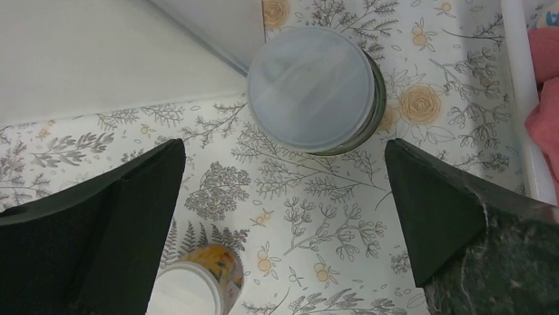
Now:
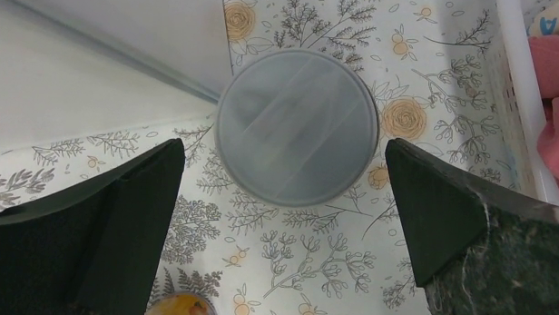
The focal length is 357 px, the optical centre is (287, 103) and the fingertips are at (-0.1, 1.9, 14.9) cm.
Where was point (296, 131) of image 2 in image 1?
[307, 91]
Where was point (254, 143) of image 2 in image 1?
[273, 101]
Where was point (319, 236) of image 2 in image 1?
[336, 205]
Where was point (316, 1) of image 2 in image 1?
out of view
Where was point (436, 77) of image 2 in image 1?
[452, 67]
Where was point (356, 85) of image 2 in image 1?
[360, 57]
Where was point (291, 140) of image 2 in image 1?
[304, 97]
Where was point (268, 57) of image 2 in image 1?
[291, 32]
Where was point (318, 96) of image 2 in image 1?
[328, 64]
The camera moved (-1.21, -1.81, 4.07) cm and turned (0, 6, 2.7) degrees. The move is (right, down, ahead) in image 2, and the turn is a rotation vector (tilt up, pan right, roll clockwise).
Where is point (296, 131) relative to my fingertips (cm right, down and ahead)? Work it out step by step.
In image 1: (307, 91)
Lens distortion: small
Without the rotation = (307, 91) rotated by (0, -6, -2.7) degrees = (269, 91)
Parallax in y = 91 - 131 = -40 px
Pixels from centre = 91 - 103 = -12 px
Depth = (focal length * move down - pixels from centre * move ahead) / parallax = (357 * (-1.81) - (-12) * 4.07) / (-40) = (-646.17 - (-48.84)) / (-40) = -597.33 / (-40) = 14.9 cm
Right of the camera = (x - centre x) * depth / focal length = (296 - 287) * 14.9 / 357 = 0.4 cm
Down from the camera = (y - centre y) * depth / focal length = (131 - 103) * 14.9 / 357 = 1.2 cm
Offset = (right, down, depth) - fingertips = (0.4, 1.2, 14.9) - (-0.1, 1.9, 14.9) = (0.5, -0.7, 0.0) cm
Between the fingers? yes
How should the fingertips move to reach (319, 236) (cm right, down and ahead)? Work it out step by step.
In image 1: (336, 205)
Lens distortion: small
Without the rotation = (336, 205) rotated by (0, -6, -2.7) degrees = (303, 203)
Parallax in y = 203 - 236 = -33 px
Pixels from centre = 203 - 103 = 100 px
Depth = (focal length * move down - pixels from centre * move ahead) / parallax = (357 * (-1.81) - 100 * 4.07) / (-33) = (-646.17 - 407) / (-33) = -1053.17 / (-33) = 31.9 cm
Right of the camera ≈ 2.9 cm
Down from the camera ≈ 12.0 cm
Offset = (right, down, depth) - fingertips = (2.9, 12.0, 31.9) - (-0.1, 1.9, 14.9) = (3.0, 10.1, 17.0) cm
Between the fingers? no
